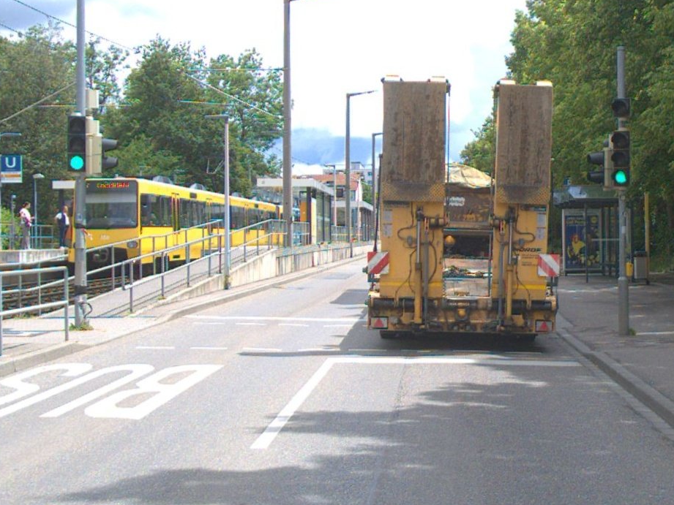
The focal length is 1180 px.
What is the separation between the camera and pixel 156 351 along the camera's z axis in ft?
50.6

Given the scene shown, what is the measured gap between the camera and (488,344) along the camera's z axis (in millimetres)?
16499

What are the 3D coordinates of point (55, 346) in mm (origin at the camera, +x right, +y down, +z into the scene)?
(-3428, 1089, 15010)

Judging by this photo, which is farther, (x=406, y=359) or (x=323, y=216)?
(x=323, y=216)

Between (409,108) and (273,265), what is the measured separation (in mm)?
22712

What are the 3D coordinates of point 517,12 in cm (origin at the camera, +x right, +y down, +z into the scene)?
(832, -1065, 5406)

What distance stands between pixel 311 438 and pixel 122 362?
5.87 m

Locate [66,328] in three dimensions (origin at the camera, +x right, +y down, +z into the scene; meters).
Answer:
(-4.04, 1.09, 18.39)

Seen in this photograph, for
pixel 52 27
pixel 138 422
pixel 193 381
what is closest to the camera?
pixel 138 422

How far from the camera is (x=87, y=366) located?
1372 centimetres

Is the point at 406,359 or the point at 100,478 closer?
the point at 100,478

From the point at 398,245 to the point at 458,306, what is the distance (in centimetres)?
111

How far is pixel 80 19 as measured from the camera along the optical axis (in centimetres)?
1840

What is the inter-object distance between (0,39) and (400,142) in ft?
191

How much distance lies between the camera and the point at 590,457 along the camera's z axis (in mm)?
8183

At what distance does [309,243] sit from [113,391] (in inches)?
1512

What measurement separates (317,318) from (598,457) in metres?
13.5

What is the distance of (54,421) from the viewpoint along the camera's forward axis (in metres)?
9.86

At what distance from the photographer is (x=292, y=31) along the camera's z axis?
43.0m

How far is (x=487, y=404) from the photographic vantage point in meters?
10.6

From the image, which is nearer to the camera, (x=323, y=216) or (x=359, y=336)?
(x=359, y=336)

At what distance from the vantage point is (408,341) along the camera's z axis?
16775mm

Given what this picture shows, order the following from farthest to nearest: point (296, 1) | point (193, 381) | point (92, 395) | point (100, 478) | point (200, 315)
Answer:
point (296, 1) → point (200, 315) → point (193, 381) → point (92, 395) → point (100, 478)
